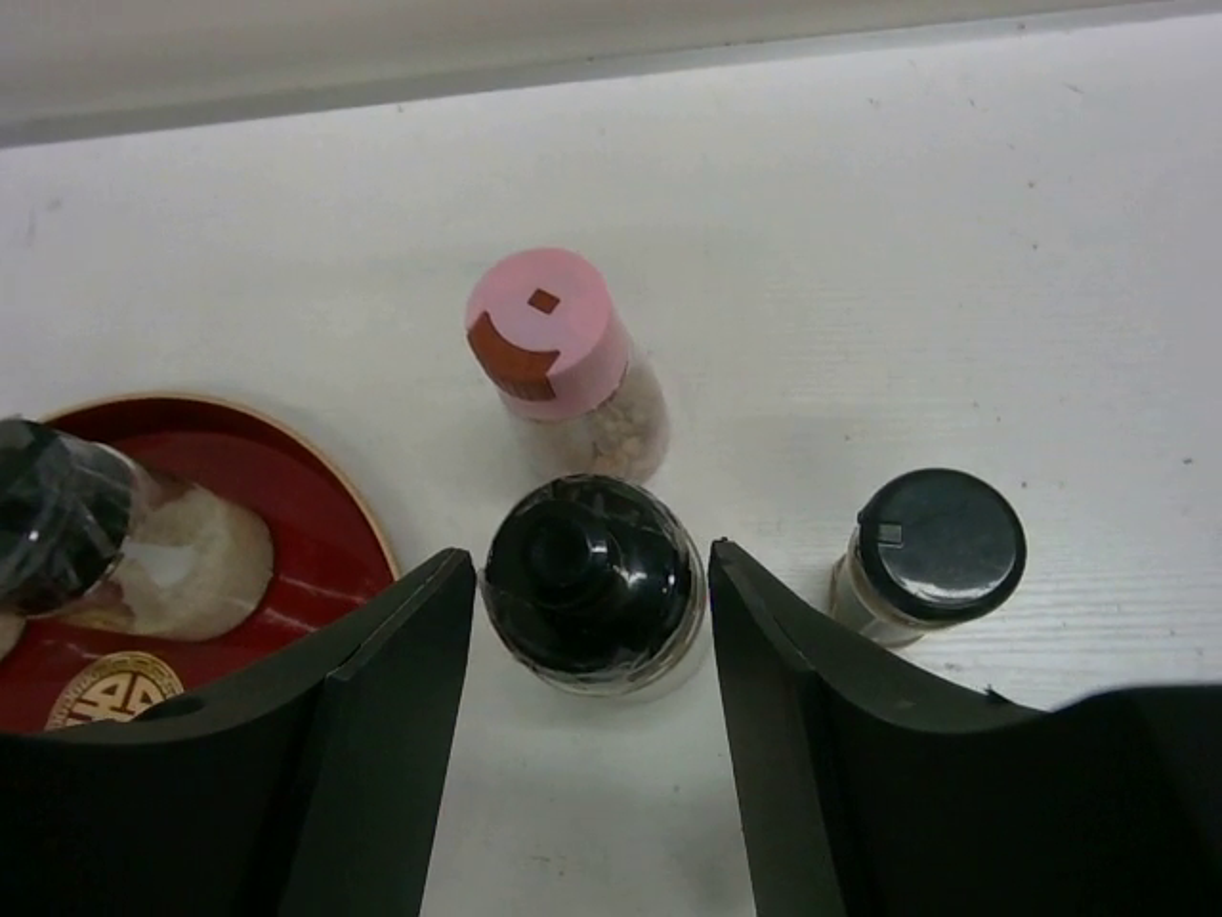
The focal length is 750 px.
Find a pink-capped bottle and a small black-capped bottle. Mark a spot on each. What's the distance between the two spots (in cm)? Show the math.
Pink-capped bottle: at (548, 339), depth ~ 22.8 cm
Small black-capped bottle: at (592, 583), depth ~ 17.5 cm
Difference in the image plane ~ 6.7 cm
Depth difference = 22.8 - 17.5 = 5.3 cm
Distance = sqrt(difference in the image plane**2 + depth difference**2) = sqrt(6.7**2 + 5.3**2) = 8.5 cm
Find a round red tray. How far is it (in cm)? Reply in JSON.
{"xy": [65, 677], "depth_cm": 33.4}
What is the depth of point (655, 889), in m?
0.272
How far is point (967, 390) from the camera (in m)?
0.312
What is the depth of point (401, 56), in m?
0.429
